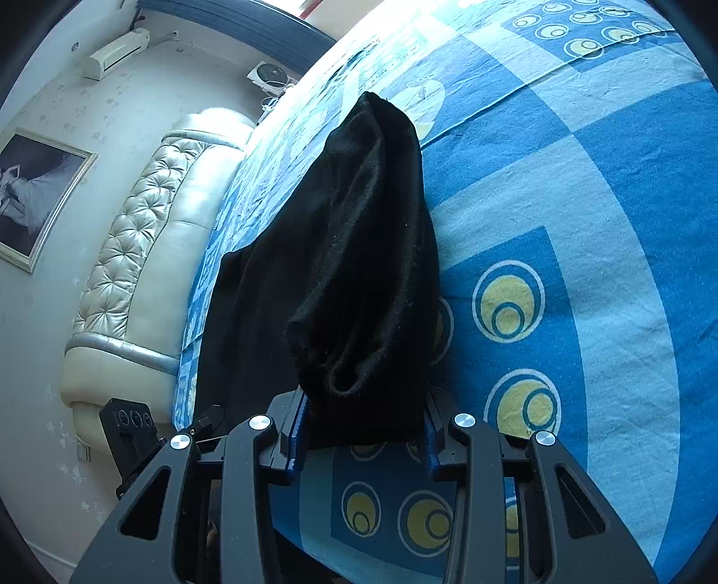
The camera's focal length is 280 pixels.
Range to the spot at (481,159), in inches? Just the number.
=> 4.9
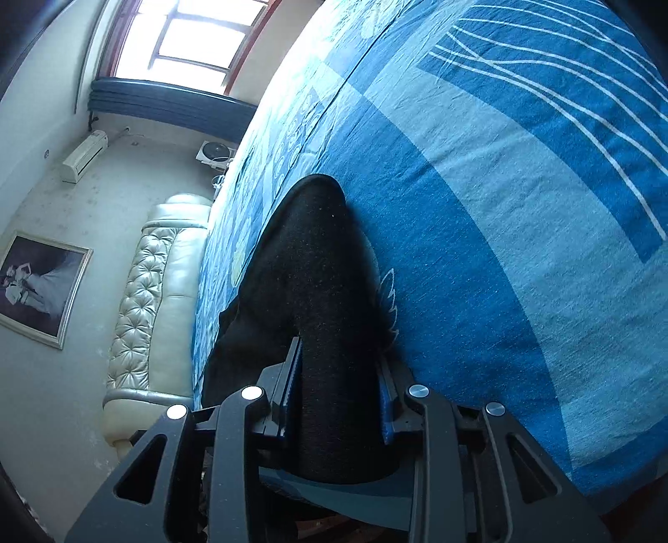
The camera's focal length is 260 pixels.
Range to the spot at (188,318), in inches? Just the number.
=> 50.6
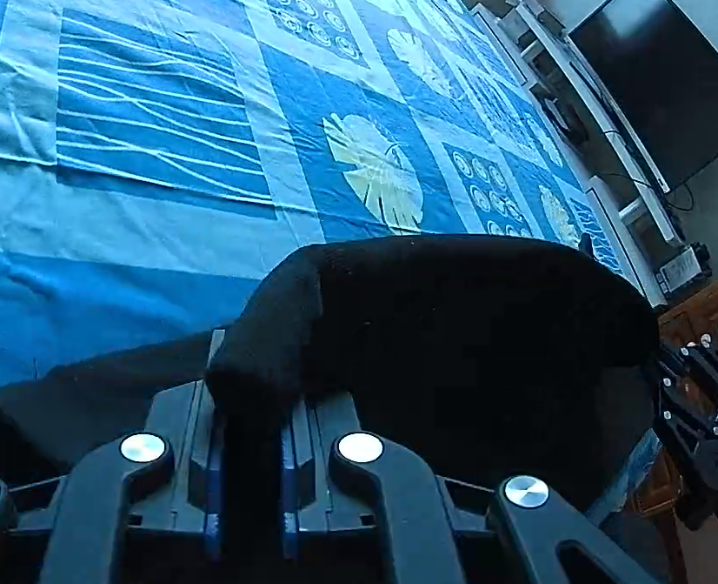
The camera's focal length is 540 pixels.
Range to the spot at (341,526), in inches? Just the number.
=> 2.8
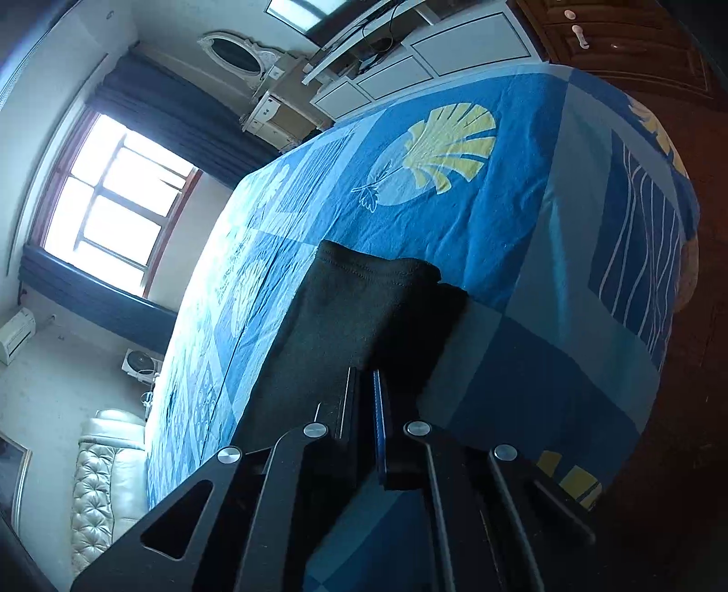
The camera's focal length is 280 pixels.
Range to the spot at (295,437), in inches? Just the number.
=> 3.0
